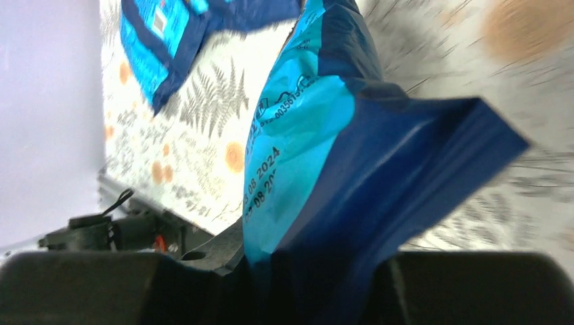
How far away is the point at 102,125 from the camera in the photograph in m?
0.689

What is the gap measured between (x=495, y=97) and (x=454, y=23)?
0.057 meters

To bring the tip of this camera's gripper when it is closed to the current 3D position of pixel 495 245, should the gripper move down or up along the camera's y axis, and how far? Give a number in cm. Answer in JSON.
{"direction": "down", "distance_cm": 3.4}

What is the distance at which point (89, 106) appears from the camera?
2.161 ft

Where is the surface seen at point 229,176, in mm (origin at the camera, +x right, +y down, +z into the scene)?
(-77, 13, 371)

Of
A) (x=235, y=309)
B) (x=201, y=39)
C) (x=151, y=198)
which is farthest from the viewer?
(x=151, y=198)

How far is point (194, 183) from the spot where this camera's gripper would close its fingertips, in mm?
309

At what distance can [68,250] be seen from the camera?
39.6 cm

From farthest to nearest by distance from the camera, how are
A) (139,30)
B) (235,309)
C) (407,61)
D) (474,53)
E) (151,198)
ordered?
(151,198) → (139,30) → (407,61) → (474,53) → (235,309)

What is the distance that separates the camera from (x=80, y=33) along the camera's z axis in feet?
2.048

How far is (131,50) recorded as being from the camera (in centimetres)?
43.0

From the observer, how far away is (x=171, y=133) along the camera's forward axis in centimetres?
45.7

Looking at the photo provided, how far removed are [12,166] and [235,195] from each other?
1.757ft

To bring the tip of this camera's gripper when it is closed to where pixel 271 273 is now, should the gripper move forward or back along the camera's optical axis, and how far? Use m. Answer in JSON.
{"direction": "back", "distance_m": 0.090}

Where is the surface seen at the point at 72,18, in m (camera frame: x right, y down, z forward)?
(-0.458, -0.310, 0.610)

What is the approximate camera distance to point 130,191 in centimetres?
56.5

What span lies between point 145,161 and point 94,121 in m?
0.260

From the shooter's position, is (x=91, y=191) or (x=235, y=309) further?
(x=91, y=191)

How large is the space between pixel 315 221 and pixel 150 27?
43.0 cm

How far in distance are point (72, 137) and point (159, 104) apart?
0.348 metres

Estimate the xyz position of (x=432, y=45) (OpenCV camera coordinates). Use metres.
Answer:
(0.101, -0.085, 0.205)

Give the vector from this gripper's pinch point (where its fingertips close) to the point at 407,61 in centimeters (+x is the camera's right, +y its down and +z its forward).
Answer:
(8.9, -9.7, 6.8)

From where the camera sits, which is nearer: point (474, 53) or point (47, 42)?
point (474, 53)

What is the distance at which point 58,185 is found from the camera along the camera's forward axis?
644 mm

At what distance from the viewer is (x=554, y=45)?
165mm

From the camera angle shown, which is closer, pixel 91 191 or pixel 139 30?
pixel 139 30
